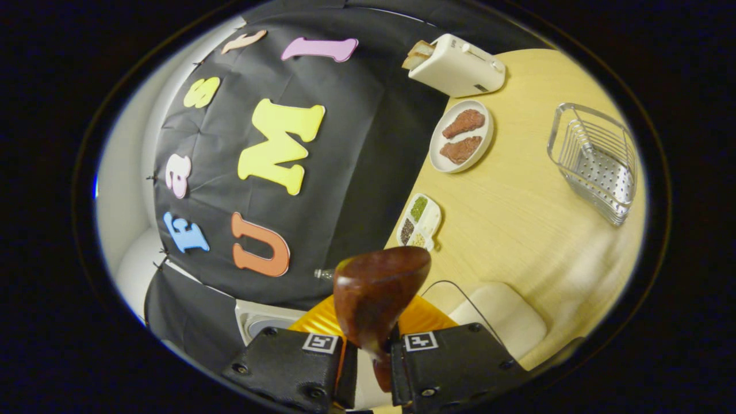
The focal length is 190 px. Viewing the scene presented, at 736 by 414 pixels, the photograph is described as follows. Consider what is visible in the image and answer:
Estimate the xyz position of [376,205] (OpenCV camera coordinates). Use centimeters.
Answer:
(2.5, -2.1, 66.8)

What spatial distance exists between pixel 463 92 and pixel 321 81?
0.471 metres

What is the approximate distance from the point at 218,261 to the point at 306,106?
88.7 centimetres

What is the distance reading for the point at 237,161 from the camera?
575 mm

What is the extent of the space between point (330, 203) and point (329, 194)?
36 mm

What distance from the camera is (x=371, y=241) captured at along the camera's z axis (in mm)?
720

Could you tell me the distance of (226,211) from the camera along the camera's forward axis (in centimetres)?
62.9

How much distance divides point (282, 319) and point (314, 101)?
2.400 ft

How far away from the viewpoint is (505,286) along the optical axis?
7.07 inches

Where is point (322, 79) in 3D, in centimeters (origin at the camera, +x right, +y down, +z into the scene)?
(-16.9, -52.8, 48.1)

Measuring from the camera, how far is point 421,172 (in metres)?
0.545

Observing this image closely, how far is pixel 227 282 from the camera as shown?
656 mm

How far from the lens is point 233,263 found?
67.3 cm

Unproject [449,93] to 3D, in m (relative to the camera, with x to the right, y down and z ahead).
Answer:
(0.209, -0.350, 0.362)

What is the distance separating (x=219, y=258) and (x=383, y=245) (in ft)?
2.641

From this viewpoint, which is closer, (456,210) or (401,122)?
(456,210)

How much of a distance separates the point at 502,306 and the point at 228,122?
3.279ft

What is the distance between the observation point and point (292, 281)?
72.9 cm

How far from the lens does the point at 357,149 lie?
0.593 metres

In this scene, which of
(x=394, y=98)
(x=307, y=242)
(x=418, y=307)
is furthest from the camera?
(x=307, y=242)

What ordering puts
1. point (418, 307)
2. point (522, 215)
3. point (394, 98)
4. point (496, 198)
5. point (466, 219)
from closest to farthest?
point (418, 307)
point (522, 215)
point (496, 198)
point (466, 219)
point (394, 98)

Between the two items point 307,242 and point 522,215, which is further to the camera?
point 307,242

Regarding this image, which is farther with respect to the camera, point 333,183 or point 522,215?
point 333,183
